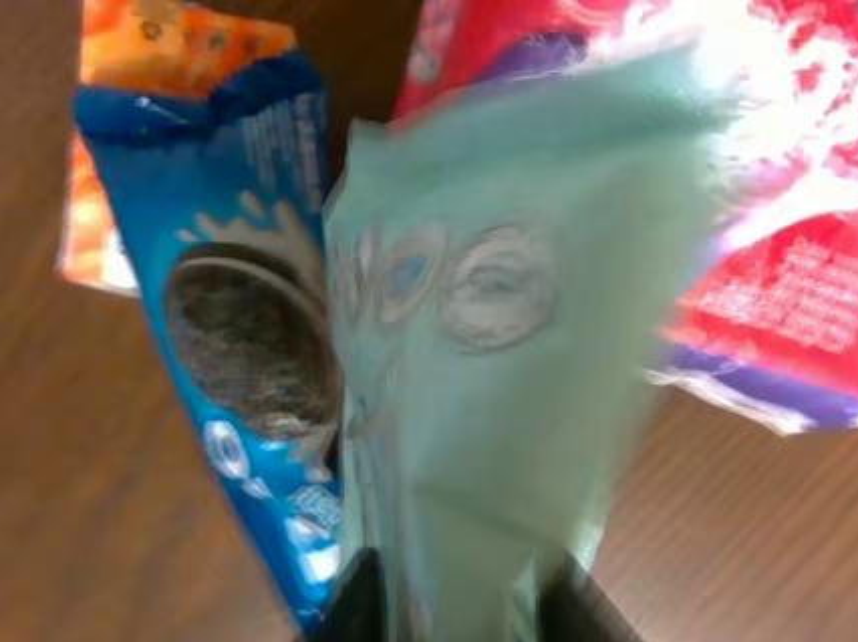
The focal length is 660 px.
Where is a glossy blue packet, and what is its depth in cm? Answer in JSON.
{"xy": [210, 162], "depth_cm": 15.8}
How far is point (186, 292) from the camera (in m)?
0.157
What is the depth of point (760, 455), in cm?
21.0
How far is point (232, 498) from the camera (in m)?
0.175
